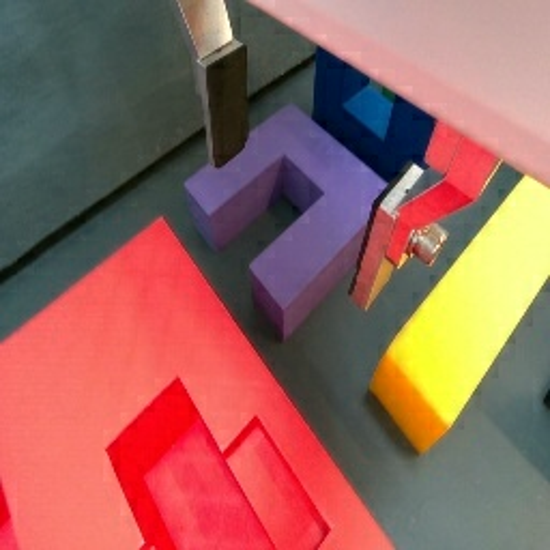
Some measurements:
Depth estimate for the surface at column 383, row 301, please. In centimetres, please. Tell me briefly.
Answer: Somewhere near 22 cm.
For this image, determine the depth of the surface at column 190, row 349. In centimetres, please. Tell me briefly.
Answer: 15 cm.
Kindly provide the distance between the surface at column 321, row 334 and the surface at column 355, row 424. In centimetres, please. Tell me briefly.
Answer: About 4 cm, straight-line.
